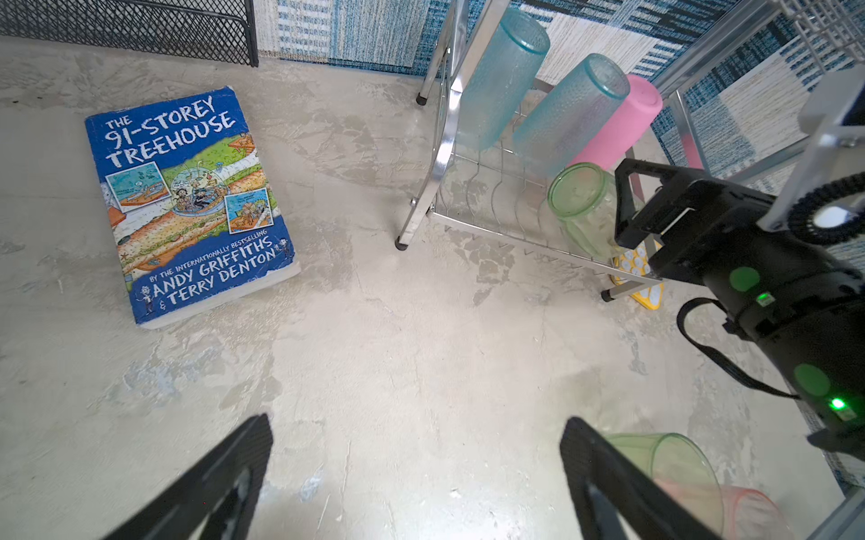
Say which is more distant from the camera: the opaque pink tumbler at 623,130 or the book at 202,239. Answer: opaque pink tumbler
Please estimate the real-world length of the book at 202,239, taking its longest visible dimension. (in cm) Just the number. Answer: 19.9
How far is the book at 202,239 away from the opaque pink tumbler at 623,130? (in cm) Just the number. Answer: 45.9
